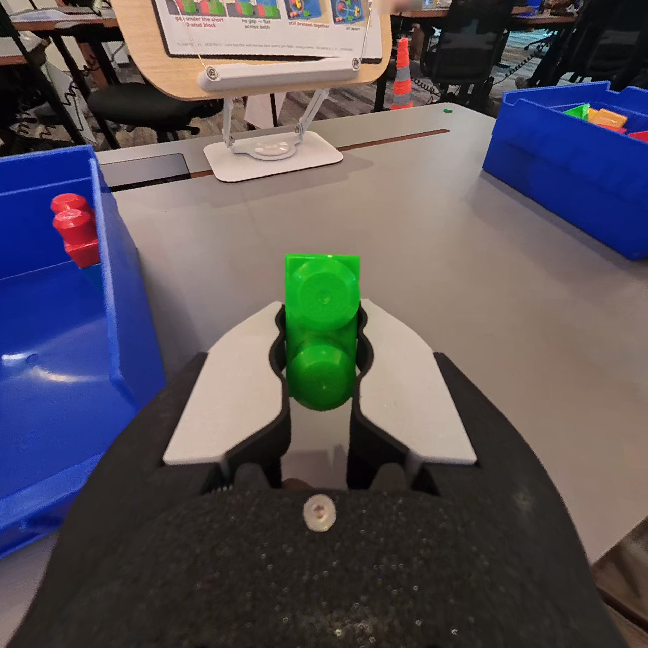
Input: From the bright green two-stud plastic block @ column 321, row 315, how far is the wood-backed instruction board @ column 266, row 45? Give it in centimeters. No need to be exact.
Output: Approx. 42 centimeters
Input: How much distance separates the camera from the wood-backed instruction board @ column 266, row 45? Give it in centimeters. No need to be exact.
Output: Approx. 33 centimeters
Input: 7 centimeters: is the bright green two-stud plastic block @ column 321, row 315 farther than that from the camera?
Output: Yes
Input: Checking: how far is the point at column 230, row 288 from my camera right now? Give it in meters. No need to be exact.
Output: Approx. 0.29 meters
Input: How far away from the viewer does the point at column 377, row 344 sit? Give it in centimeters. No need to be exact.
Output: Approx. 10 centimeters
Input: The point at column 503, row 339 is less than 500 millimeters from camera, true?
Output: Yes
